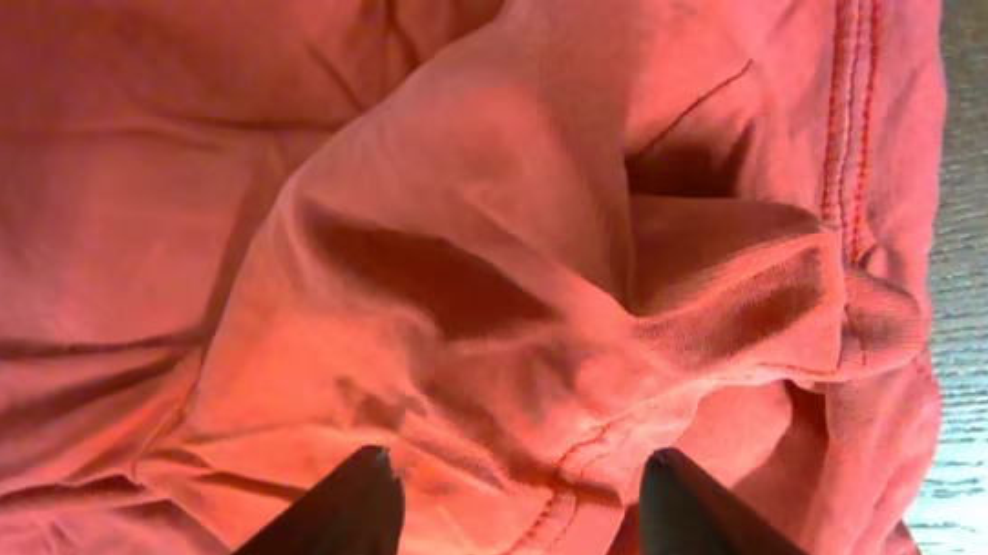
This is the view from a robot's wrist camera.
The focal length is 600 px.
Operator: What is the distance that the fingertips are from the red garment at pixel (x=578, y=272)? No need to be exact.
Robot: about 2 in
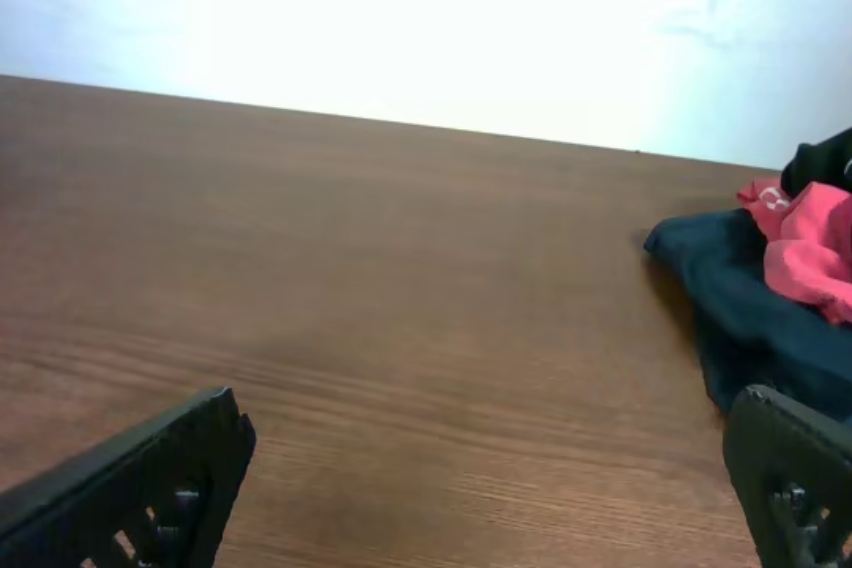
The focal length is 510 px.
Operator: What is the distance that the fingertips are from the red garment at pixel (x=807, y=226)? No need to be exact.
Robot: about 12 in
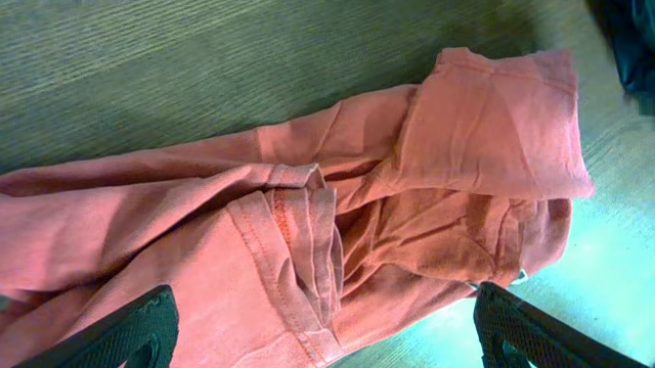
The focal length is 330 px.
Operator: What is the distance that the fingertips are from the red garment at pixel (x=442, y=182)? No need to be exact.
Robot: about 7 in
